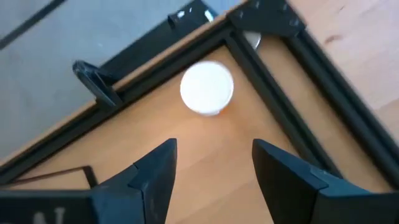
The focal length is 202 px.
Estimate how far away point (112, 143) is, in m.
0.254
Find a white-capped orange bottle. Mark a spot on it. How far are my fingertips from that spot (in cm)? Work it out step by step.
Where the fingertips would meet: at (217, 145), depth ≈ 10.9 cm
White-capped orange bottle: at (207, 88), depth ≈ 17.1 cm
Ahead = object depth - fingertip depth = 17.1 - 10.9 = 6.2 cm
Right of the fingertips ≈ -0.2 cm
Down from the fingertips ≈ -3.7 cm
Straight-line distance = sqrt(ahead^2 + right^2 + down^2) = sqrt(6.2^2 + (-0.2)^2 + (-3.7)^2) = 7.2 cm
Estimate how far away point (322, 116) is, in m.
0.212
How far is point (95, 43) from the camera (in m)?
1.151
